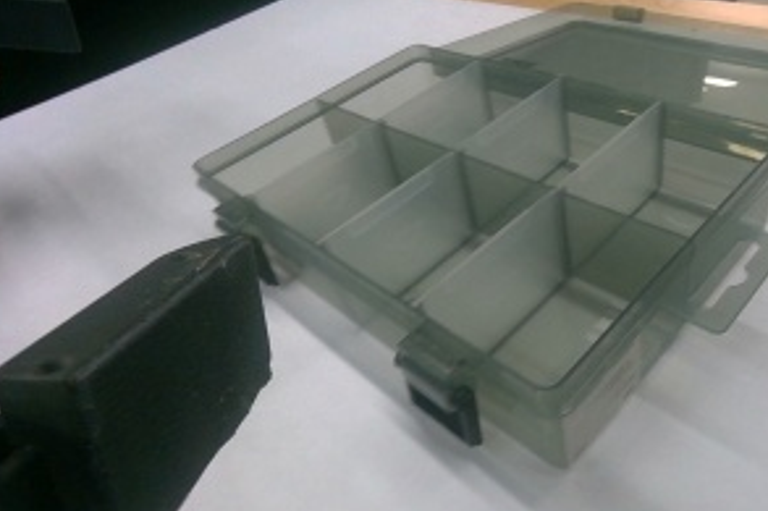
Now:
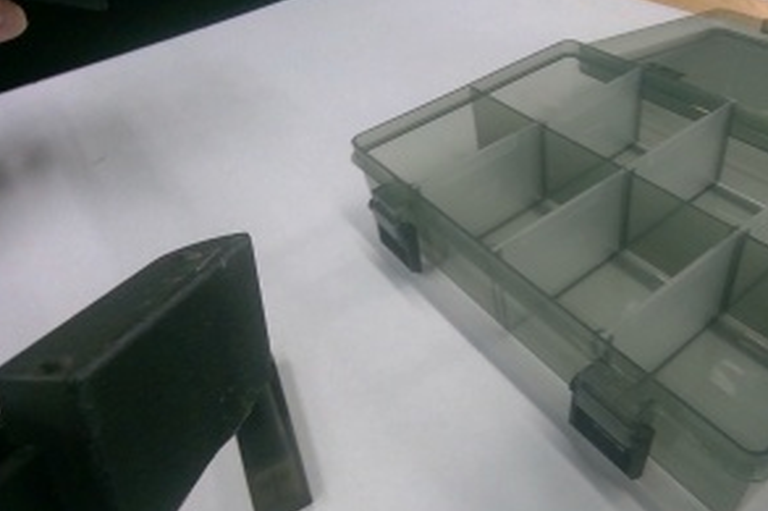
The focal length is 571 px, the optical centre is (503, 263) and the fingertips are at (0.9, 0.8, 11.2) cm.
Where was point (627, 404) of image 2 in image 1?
[440, 367]
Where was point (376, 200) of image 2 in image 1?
[220, 219]
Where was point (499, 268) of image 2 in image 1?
[324, 260]
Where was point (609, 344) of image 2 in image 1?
[420, 312]
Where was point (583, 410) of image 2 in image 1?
[412, 384]
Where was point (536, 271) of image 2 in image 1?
[376, 263]
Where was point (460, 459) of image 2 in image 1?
[307, 458]
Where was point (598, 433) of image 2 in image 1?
[432, 405]
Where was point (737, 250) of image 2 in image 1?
[560, 209]
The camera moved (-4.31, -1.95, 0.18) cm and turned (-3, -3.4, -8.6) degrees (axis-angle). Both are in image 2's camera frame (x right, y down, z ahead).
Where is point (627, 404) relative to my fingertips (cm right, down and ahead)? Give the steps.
In image 1: (440, 367)
Lens distortion: small
Corrected for the turn = (440, 367) rotated by (3, 3.4, 8.6) degrees = (462, 328)
Shift in x = 462 - 627 = -165 px
Pixels from centre = 462 - 503 = -41 px
Depth = (focal length · move right - pixels from centre · move ahead) / shift = (571 · (-4.31) - (-41) · 0.18) / (-165) = (-2461.01 - (-7.38)) / (-165) = -2453.63 / (-165) = 14.9 cm
Right of the camera = (x - centre x) · depth / focal length = (627 - 503) · 14.9 / 571 = 3.2 cm
Down from the camera = (y - centre y) · depth / focal length = (404 - 263) · 14.9 / 571 = 3.7 cm
Offset = (right, down, depth) - fingertips = (3.2, 3.7, 14.9) - (0.9, 0.8, 11.2) = (2.3, 2.9, 3.7) cm
Between the fingers? no
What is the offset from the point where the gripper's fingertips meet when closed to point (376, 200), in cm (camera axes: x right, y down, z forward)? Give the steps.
In image 1: (220, 219)
Lens distortion: small
Corrected for the turn = (220, 219) rotated by (3, 3.4, 8.6) degrees = (271, 152)
Shift in x = 271 - 376 = -105 px
Pixels from centre = 271 - 503 = -232 px
Depth = (focal length · move right - pixels from centre · move ahead) / shift = (571 · (-4.31) - (-232) · 0.18) / (-105) = (-2461.01 - (-41.76)) / (-105) = -2419.25 / (-105) = 23.0 cm
Right of the camera = (x - centre x) · depth / focal length = (376 - 503) · 23.0 / 571 = -5.1 cm
Down from the camera = (y - centre y) · depth / focal length = (200 - 263) · 23.0 / 571 = -2.5 cm
Offset = (right, down, depth) - fingertips = (-5.1, -2.5, 23.0) - (0.9, 0.8, 11.2) = (-6.0, -3.3, 11.8) cm
Between the fingers? no
